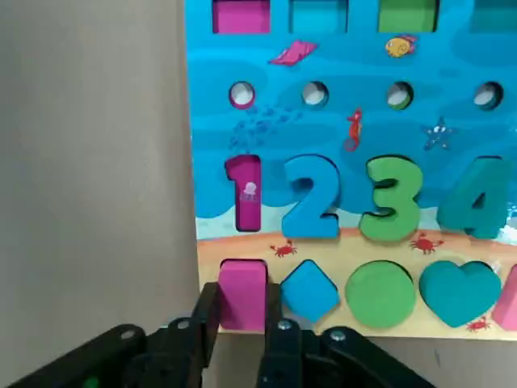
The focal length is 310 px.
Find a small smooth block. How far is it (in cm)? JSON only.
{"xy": [456, 293], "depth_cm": 15.3}
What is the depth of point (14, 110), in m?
0.152
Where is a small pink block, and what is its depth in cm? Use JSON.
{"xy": [243, 278], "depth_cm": 15.3}
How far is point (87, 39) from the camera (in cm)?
14.3
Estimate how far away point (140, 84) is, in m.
0.147
